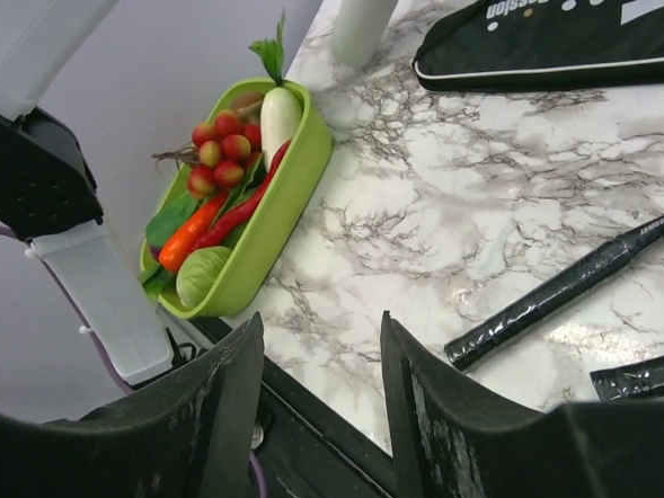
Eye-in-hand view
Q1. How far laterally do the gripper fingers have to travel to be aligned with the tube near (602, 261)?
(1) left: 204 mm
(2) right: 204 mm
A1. 2

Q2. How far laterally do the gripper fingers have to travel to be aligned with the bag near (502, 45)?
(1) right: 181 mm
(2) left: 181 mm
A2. 1

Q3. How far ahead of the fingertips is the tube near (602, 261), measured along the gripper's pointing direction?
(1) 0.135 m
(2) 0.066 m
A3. 1

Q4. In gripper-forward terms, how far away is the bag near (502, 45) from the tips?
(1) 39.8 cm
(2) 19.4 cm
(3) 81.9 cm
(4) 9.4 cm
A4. 1

